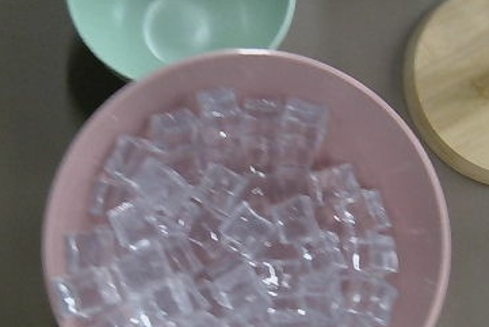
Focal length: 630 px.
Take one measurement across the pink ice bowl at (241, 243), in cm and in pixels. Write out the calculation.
Actual size: about 20.8 cm
Edges: (42, 249), (449, 249)
Size in the image = 449 - 42 = 407 px
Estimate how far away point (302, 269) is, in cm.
36.5
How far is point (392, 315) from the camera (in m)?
0.348
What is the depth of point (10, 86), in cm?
41.5
